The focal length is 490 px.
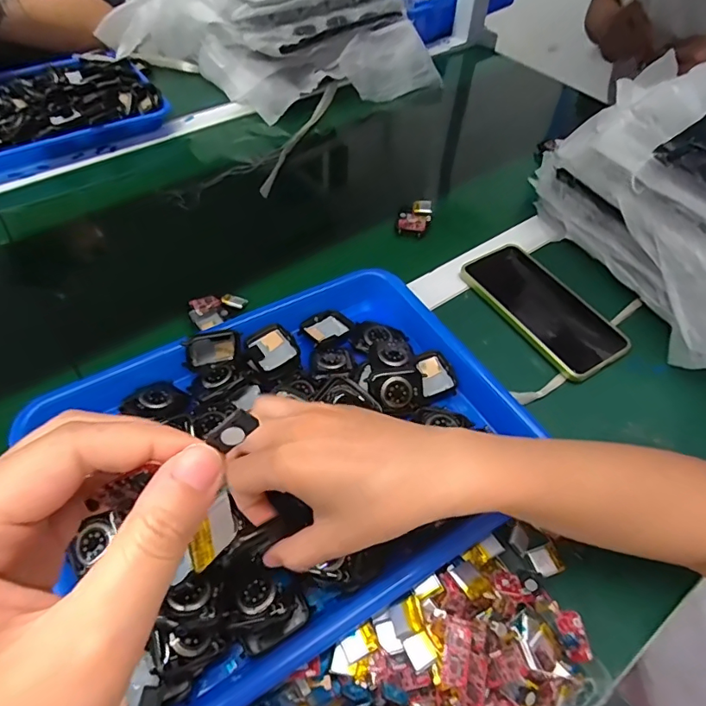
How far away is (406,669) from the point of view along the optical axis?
277 millimetres

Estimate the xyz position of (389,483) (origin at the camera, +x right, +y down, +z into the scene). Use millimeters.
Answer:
(18, 65, 242)

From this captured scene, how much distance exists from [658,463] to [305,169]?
183.7 cm

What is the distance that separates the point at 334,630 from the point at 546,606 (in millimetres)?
136

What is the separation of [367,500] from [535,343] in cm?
26.8

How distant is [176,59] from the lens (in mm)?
759

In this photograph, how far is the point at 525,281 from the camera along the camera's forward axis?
58.4cm

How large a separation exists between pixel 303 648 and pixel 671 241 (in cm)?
41.7

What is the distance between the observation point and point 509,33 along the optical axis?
1196 mm

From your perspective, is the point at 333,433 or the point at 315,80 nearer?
the point at 333,433

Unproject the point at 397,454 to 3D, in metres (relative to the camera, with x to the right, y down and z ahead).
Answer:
(0.023, 0.051, 0.247)

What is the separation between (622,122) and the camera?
0.415 m

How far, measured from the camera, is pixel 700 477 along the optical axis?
29.6cm

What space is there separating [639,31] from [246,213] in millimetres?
836

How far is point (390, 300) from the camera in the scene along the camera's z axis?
44.0 cm

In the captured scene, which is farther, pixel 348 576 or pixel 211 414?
pixel 211 414

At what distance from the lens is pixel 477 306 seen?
47.4 centimetres

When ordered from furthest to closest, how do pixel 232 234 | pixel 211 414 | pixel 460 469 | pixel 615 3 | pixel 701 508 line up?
pixel 232 234 > pixel 615 3 > pixel 211 414 > pixel 701 508 > pixel 460 469

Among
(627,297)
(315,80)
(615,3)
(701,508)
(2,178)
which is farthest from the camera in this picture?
(615,3)

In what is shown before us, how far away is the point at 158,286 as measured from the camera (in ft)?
3.705

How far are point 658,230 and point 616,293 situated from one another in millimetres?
85

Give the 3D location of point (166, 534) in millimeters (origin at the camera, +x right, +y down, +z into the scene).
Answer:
(-48, 47, 126)

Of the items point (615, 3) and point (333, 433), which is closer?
point (333, 433)
